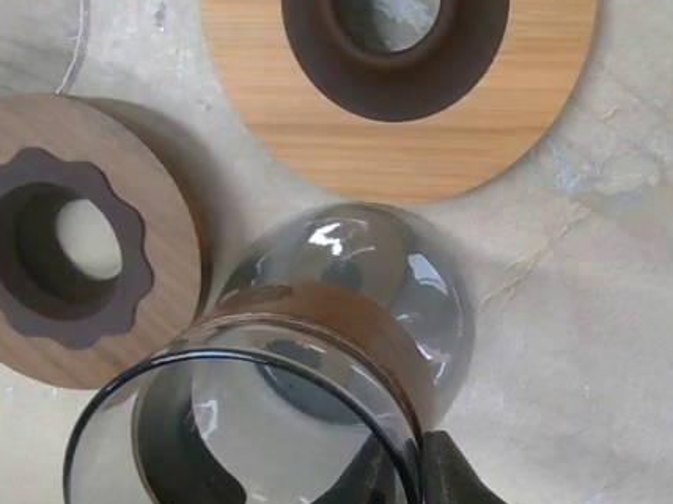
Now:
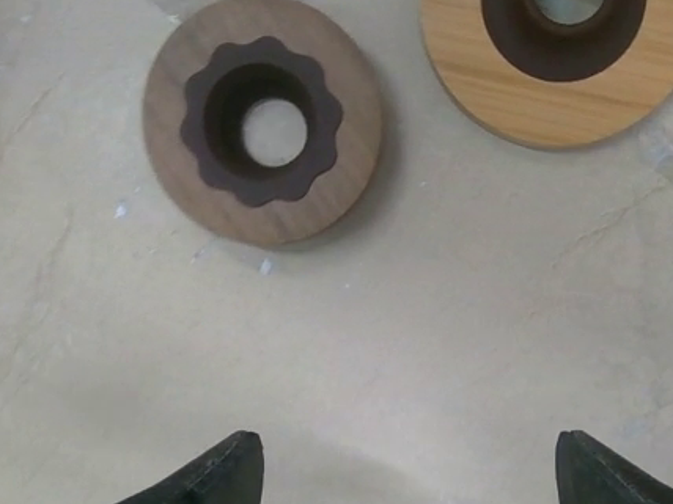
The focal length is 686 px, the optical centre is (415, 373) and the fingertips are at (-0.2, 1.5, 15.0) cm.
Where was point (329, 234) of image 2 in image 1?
[183, 350]
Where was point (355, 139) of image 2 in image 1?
[168, 251]
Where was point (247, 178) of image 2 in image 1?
[63, 319]
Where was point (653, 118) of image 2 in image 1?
[554, 133]
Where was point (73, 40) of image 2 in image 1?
out of view
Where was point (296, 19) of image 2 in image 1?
[54, 118]
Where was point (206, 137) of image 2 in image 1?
[2, 280]
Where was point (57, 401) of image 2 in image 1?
out of view
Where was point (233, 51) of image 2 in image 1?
out of view
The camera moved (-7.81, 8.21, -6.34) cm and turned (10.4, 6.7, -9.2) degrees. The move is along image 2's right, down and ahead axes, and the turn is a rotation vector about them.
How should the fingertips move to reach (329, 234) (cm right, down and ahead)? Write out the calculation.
Match in image 1: (183, 350)
Lens distortion: small
With the camera's turn undone = (183, 350) rotated by (-10.4, -6.7, 9.2) degrees = (85, 431)
Disparity in x = 85 - 329 = -244 px
Pixels from centre = 85 - 415 = -330 px
Depth = (focal length · move right - pixels from centre · move ahead) / disparity = (686 · (-7.81) - (-330) · (-6.34)) / (-244) = (-5357.66 - 2092.2) / (-244) = -7449.86 / (-244) = 30.5 cm
Right of the camera = (x - centre x) · depth / focal length = (329 - 415) · 30.5 / 686 = -3.8 cm
Down from the camera = (y - centre y) · depth / focal length = (234 - 373) · 30.5 / 686 = -6.2 cm
Offset = (right, down, depth) - fingertips = (-3.8, -6.2, 30.5) - (-0.2, 1.5, 15.0) = (-3.6, -7.7, 15.5) cm
Is that point where the fingertips would close? no
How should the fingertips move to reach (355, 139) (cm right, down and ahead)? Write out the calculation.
Match in image 1: (168, 251)
Lens distortion: small
With the camera's turn undone = (168, 251) rotated by (-10.4, -6.7, 9.2) degrees = (93, 328)
Disparity in x = 93 - 355 = -262 px
Pixels from centre = 93 - 415 = -322 px
Depth = (focal length · move right - pixels from centre · move ahead) / disparity = (686 · (-7.81) - (-322) · (-6.34)) / (-262) = (-5357.66 - 2041.48) / (-262) = -7399.14 / (-262) = 28.2 cm
Right of the camera = (x - centre x) · depth / focal length = (355 - 415) · 28.2 / 686 = -2.5 cm
Down from the camera = (y - centre y) · depth / focal length = (139 - 373) · 28.2 / 686 = -9.6 cm
Offset = (right, down, depth) - fingertips = (-2.5, -9.6, 28.2) - (-0.2, 1.5, 15.0) = (-2.3, -11.1, 13.2) cm
Is that point where the fingertips would close? no
